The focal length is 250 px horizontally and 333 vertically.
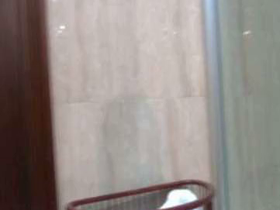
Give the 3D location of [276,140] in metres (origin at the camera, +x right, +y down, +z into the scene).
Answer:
(0.348, 0.069, 0.637)

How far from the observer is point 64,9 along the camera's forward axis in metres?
0.714

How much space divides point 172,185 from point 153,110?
0.180m

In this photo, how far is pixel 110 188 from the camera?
70.2 cm

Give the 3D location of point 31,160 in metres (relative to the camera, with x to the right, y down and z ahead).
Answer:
(-0.277, 0.106, 0.641)

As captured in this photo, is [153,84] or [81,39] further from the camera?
[153,84]

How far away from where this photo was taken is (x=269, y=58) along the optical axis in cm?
66.0

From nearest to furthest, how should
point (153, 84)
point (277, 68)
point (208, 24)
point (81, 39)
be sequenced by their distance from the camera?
point (277, 68), point (81, 39), point (153, 84), point (208, 24)

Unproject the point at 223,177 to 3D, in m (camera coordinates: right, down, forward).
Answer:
(0.265, 0.171, 0.783)

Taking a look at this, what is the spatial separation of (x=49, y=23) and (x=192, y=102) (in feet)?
1.509

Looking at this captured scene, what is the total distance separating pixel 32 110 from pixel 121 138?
242 mm

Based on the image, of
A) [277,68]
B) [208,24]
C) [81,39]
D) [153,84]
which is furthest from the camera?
[208,24]

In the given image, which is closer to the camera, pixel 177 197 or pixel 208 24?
pixel 177 197

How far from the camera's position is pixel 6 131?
72.1 centimetres

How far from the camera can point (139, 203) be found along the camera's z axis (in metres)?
0.713

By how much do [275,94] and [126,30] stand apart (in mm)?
427

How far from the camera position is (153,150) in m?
0.757

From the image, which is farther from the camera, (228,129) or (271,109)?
(228,129)

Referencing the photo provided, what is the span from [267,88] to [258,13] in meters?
0.157

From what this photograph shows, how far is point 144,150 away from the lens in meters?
0.748

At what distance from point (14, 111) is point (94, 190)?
0.290 m

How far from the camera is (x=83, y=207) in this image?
64.4cm

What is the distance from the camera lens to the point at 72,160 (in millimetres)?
676
